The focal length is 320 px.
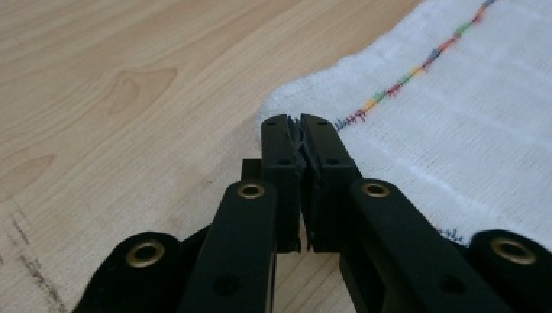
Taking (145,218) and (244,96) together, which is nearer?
(145,218)

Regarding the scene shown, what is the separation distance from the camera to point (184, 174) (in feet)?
0.428

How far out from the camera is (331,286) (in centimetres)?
11.5

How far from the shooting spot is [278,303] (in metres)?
0.111

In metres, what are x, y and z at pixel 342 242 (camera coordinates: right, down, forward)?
(0.018, 0.023, 0.086)

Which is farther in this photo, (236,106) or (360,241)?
(236,106)

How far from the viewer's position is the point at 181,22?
172mm

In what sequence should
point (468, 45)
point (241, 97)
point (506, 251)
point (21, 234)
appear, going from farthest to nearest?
point (468, 45) → point (241, 97) → point (21, 234) → point (506, 251)

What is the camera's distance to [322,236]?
0.088m

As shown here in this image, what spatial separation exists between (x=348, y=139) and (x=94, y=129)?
11.1 centimetres

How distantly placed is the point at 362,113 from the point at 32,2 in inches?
7.45

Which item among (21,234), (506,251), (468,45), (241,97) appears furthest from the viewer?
(468,45)

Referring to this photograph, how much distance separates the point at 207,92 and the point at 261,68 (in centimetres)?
3.0

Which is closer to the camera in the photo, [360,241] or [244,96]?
[360,241]

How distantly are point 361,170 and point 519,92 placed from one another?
0.110 m

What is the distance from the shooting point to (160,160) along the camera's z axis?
0.133 meters

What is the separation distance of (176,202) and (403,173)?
0.092 meters

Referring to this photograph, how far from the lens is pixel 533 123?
156 mm

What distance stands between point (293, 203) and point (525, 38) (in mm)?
195

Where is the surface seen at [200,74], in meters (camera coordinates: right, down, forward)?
(-0.038, -0.041, 0.156)

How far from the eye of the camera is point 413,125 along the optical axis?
15.0 cm

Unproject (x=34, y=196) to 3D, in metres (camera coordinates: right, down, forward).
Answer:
(-0.095, 0.016, 0.121)

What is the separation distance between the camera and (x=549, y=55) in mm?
181
